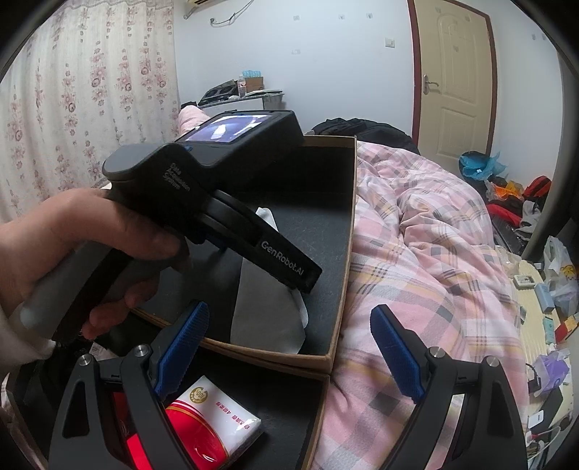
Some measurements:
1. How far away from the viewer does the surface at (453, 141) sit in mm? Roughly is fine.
1412
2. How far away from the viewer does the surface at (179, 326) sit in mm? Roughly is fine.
86
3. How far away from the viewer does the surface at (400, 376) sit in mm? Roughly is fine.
72
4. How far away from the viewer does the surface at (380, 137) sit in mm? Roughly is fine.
755
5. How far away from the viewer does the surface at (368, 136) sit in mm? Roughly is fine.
767
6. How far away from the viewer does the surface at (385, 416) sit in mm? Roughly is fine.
94
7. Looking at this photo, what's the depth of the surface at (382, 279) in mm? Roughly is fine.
175
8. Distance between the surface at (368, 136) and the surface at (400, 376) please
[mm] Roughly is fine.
896
